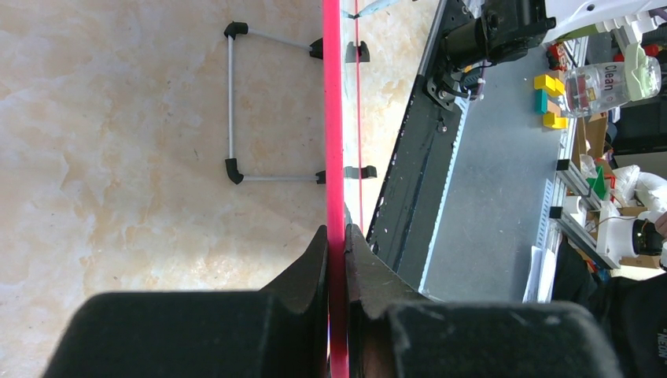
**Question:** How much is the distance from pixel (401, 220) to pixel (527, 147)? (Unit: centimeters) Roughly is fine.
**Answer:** About 42 cm.

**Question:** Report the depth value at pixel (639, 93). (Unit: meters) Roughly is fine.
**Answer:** About 0.72 m.

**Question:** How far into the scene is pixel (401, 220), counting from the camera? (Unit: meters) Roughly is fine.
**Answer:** About 0.48 m.

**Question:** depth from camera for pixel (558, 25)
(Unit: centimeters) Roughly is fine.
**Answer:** About 42 cm.

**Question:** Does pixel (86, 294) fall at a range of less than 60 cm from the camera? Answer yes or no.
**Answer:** Yes.

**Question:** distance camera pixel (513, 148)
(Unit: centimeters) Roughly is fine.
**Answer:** About 69 cm.

